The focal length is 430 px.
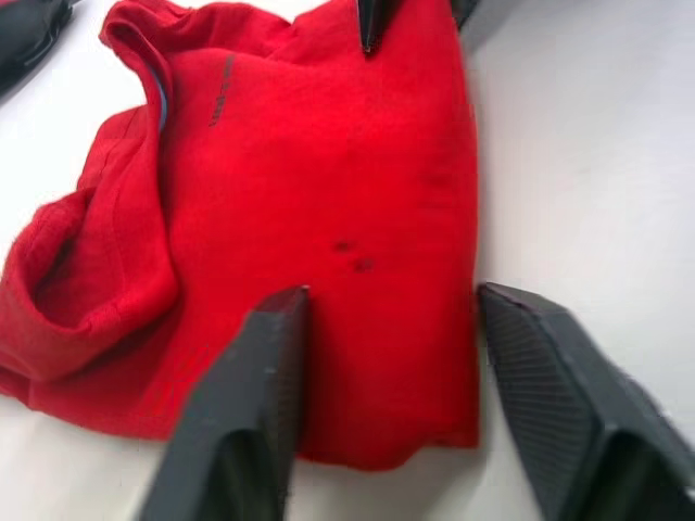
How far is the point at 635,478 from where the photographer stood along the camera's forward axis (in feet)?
0.189

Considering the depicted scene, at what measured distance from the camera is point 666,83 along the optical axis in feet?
0.389

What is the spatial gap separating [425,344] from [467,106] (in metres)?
0.066

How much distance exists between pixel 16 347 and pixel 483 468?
124 millimetres

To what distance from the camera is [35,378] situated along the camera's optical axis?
0.122 m

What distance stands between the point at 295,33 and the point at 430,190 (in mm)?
103

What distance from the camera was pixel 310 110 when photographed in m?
0.135

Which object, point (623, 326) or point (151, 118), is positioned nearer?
point (623, 326)

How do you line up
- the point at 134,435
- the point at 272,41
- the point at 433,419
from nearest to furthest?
the point at 433,419 → the point at 134,435 → the point at 272,41

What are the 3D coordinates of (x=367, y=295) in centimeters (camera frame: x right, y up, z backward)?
(0.4, -0.8, -9.6)

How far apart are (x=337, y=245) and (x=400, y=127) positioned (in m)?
0.037

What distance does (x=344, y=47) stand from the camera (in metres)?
0.145

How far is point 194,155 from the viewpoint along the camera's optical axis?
0.480 feet

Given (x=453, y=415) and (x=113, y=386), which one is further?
(x=113, y=386)

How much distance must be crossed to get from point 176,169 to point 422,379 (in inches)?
4.34

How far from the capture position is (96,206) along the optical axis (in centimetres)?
14.6

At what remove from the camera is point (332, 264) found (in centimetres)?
10.5

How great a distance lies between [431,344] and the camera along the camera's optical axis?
0.286 feet

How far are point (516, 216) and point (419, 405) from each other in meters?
0.061

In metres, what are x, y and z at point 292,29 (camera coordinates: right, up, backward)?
(-0.022, 0.093, -0.172)

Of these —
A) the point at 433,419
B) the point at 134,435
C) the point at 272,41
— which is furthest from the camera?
the point at 272,41

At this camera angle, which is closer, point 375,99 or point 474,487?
point 474,487

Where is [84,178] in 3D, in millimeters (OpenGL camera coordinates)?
(-104, 32, -167)
